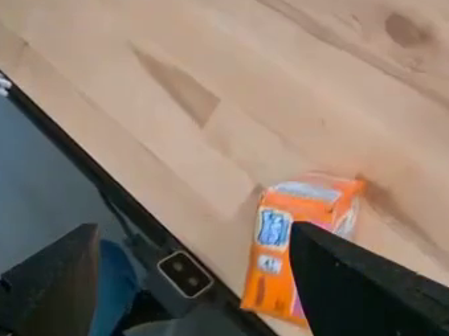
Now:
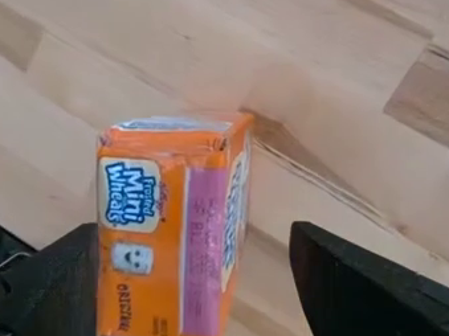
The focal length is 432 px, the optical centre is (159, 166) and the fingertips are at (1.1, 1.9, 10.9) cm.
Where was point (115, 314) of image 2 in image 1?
[254, 295]
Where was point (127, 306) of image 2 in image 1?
[262, 291]
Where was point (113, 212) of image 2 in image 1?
[262, 237]
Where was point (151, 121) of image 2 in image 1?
[291, 186]
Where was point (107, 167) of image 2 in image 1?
[263, 212]
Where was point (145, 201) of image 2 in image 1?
[281, 233]
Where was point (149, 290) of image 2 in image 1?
[276, 284]
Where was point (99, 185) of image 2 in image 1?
[256, 221]
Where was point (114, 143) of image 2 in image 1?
[269, 199]
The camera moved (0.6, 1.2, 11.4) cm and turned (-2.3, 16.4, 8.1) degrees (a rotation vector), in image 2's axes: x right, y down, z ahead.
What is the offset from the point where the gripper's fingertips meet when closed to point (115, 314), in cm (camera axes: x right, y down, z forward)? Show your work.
Same point in image 1: (254, 295)
Lens distortion: small
With the camera's turn undone = (254, 295) rotated by (2.3, -16.4, -8.1) degrees = (144, 268)
Disparity in y = 268 - 314 = -46 px
Pixels from centre = 268 - 166 = 102 px
Depth = (focal length · move down - pixels from centre · move ahead) / disparity = (432 · 1.2 - 102 · 11.4) / (-46) = (518.4 - 1162.8) / (-46) = -644.4 / (-46) = 14.0 cm
Right of the camera = (x - centre x) · depth / focal length = (115 - 159) · 14.0 / 432 = -1.4 cm
Down from the camera = (y - centre y) · depth / focal length = (314 - 166) · 14.0 / 432 = 4.8 cm
From the fingertips = (right, down, depth) - fingertips = (-1.4, 4.8, 14.0) - (1.1, 1.9, 10.9) = (-2.5, 2.9, 3.1) cm
Between the fingers? no
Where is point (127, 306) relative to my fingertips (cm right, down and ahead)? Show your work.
Same point in image 1: (262, 291)
Lens distortion: small
With the camera's turn undone = (262, 291) rotated by (2.3, -16.4, -8.1) degrees = (151, 262)
Disparity in y = 262 - 306 = -44 px
Pixels from centre = 262 - 166 = 96 px
Depth = (focal length · move down - pixels from centre · move ahead) / disparity = (432 · 1.2 - 96 · 11.4) / (-44) = (518.4 - 1094.4) / (-44) = -576 / (-44) = 13.1 cm
Right of the camera = (x - centre x) · depth / focal length = (127 - 159) · 13.1 / 432 = -1.0 cm
Down from the camera = (y - centre y) · depth / focal length = (306 - 166) · 13.1 / 432 = 4.2 cm
From the fingertips = (right, down, depth) - fingertips = (-1.0, 4.2, 13.1) - (1.1, 1.9, 10.9) = (-2.1, 2.3, 2.2) cm
Between the fingers? no
